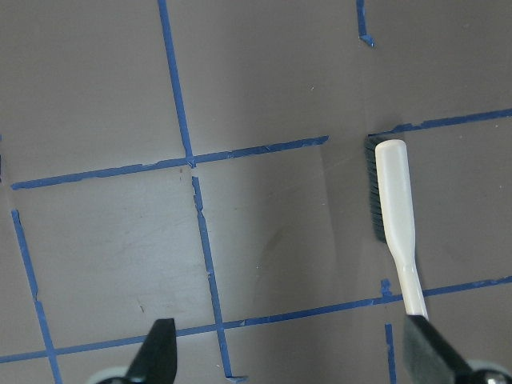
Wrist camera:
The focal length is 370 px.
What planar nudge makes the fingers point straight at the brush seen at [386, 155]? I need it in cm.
14.2 cm right, 7.0 cm up
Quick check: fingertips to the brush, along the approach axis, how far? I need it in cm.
30.3 cm
